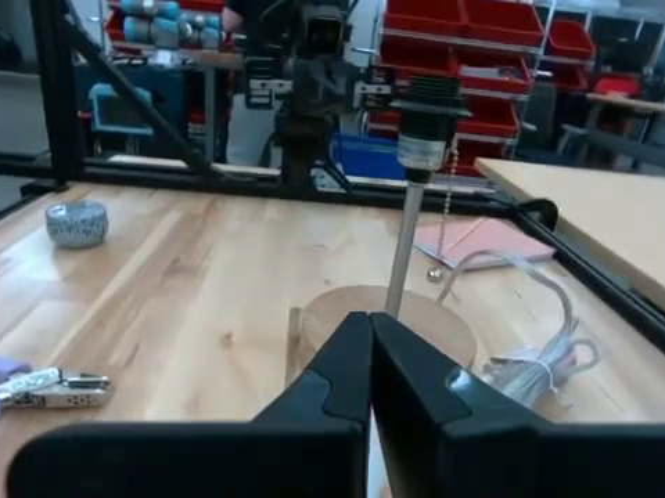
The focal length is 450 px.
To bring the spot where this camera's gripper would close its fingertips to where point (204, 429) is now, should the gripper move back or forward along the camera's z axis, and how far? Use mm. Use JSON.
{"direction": "back", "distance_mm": 74}

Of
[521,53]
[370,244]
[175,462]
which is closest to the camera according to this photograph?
[175,462]

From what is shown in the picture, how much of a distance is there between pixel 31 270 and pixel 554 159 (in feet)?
11.76

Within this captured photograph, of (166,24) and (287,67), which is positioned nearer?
(287,67)

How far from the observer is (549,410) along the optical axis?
336 mm

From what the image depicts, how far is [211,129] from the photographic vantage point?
2.69 meters

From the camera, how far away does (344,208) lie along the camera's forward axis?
2.369 ft

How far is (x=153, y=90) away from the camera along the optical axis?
7.968 feet

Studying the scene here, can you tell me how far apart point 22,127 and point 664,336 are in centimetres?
350.1

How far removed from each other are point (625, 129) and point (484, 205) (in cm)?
340.0

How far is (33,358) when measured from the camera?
330 millimetres

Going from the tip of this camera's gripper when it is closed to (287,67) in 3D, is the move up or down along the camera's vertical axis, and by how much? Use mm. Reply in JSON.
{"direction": "up", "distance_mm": 226}

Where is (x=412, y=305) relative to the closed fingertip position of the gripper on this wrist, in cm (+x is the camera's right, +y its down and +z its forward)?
(6.2, 3.2, 29.5)

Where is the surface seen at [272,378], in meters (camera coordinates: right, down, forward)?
(-0.046, 0.098, 0.339)

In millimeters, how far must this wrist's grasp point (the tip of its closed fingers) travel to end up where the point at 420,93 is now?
211

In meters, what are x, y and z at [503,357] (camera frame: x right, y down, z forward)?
(0.147, 0.094, 0.387)

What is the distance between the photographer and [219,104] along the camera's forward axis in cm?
268.5

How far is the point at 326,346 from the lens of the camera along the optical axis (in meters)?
0.08

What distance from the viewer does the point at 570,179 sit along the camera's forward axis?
1.00 m

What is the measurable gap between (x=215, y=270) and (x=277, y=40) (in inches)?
11.00

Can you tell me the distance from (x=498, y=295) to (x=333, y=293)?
21.1cm

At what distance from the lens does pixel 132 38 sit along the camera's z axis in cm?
242.8

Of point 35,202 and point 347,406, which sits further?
point 35,202

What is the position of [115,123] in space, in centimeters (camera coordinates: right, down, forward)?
(-118.5, -68.5, 242.1)

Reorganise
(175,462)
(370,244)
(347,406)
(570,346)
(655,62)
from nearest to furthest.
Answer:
1. (175,462)
2. (347,406)
3. (570,346)
4. (370,244)
5. (655,62)

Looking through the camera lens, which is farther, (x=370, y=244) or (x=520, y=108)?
(x=520, y=108)

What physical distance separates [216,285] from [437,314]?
22.0 centimetres
